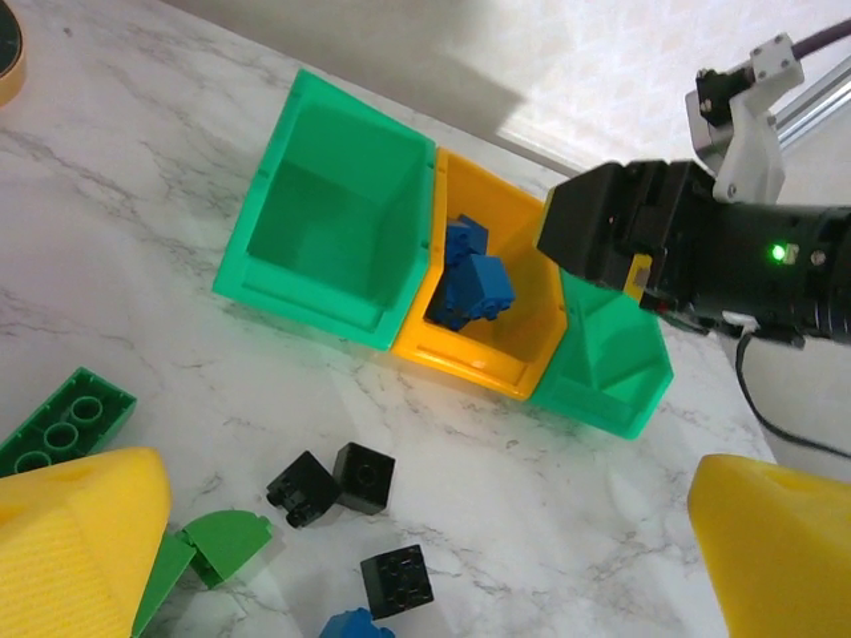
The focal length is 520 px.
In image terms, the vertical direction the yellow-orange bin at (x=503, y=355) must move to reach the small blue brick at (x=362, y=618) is down.
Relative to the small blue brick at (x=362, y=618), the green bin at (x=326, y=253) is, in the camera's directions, 5 centimeters left, 20 centimeters up and 15 centimeters forward.
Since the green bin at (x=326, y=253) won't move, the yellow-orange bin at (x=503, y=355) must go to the left in the image to meet it.
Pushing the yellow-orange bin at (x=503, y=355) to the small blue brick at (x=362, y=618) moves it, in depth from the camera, closer
